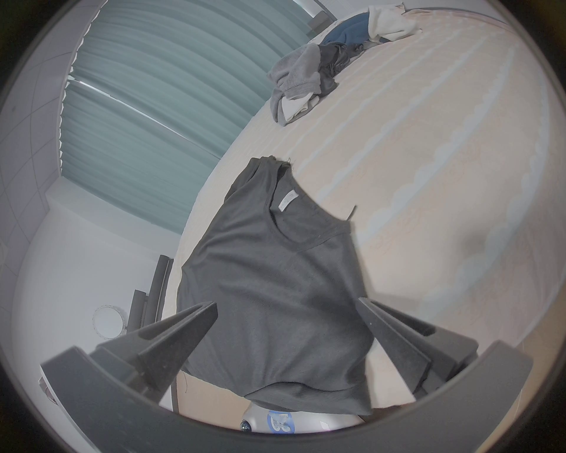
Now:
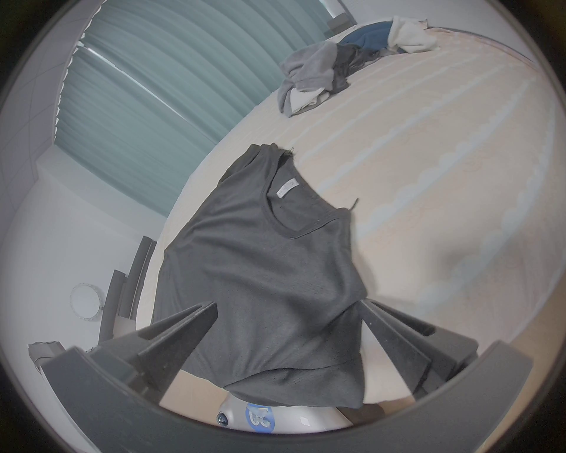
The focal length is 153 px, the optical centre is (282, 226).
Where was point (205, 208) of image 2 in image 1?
[215, 225]
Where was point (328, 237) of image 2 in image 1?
[331, 248]
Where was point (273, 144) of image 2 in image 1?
[271, 156]
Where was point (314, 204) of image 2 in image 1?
[314, 214]
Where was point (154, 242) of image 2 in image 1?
[171, 260]
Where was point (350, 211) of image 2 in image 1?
[349, 219]
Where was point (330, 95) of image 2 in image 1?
[320, 98]
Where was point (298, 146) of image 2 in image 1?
[295, 156]
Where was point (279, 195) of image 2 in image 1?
[281, 208]
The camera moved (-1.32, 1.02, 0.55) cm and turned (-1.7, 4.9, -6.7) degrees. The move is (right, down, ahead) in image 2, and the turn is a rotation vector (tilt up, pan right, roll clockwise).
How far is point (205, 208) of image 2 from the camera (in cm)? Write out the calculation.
Same point in image 1: (215, 225)
Lens distortion: small
Corrected for the turn = (215, 225) rotated by (1.7, -4.9, 6.7) degrees = (200, 211)
Shift in x = 200 - 205 = -5 px, too small to triangulate
Depth by eye: about 38.7 cm
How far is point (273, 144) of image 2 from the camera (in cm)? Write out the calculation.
Same point in image 1: (271, 156)
Lens distortion: too large to triangulate
Depth by eye: about 29.0 cm
